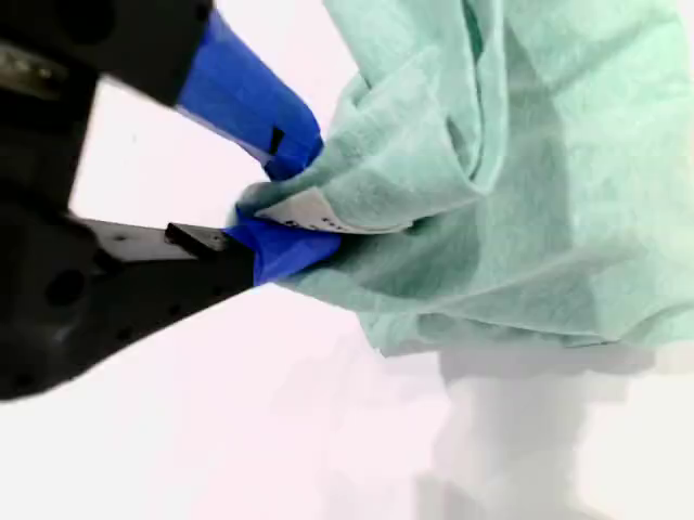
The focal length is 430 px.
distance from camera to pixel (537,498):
0.137 m
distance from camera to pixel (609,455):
0.127 m
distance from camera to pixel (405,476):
0.161 m
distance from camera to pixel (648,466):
0.122 m
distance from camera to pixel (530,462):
0.139 m
